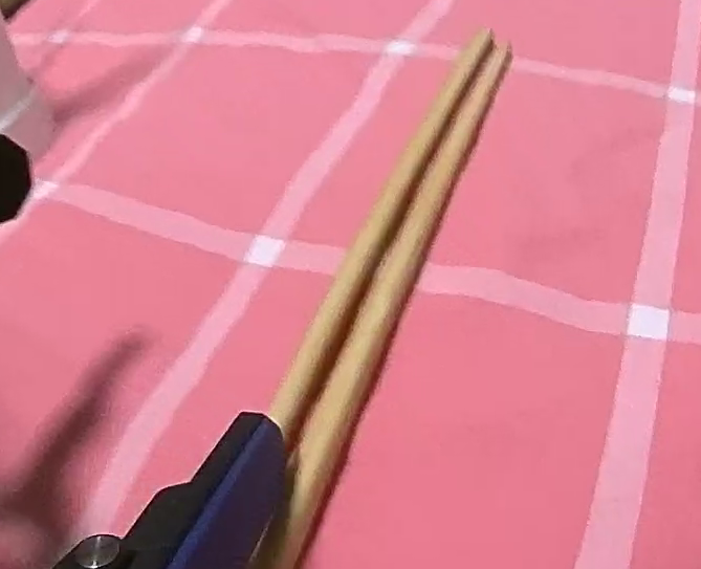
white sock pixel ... Can't see any white sock.
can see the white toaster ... False.
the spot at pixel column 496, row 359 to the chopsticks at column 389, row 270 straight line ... 3.7 centimetres.
